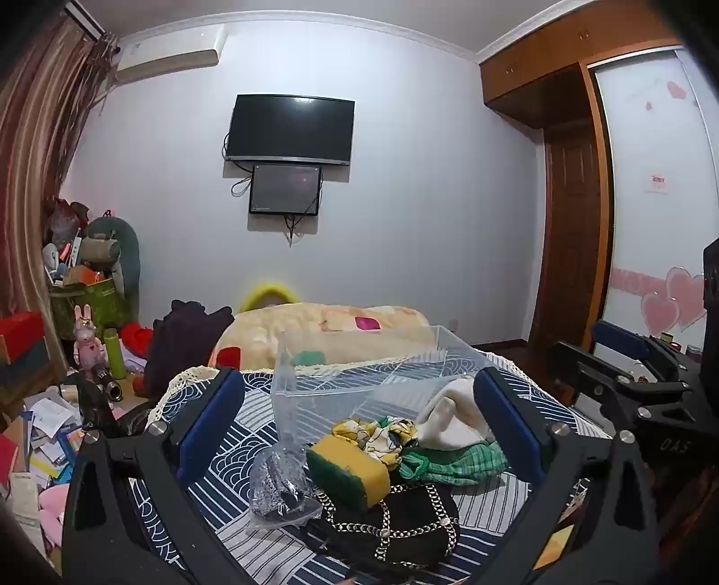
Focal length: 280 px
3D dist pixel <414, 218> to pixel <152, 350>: 162 cm
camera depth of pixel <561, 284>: 182 cm
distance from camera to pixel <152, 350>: 65 cm
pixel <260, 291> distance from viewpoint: 158 cm
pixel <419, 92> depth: 156 cm
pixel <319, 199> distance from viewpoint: 158 cm
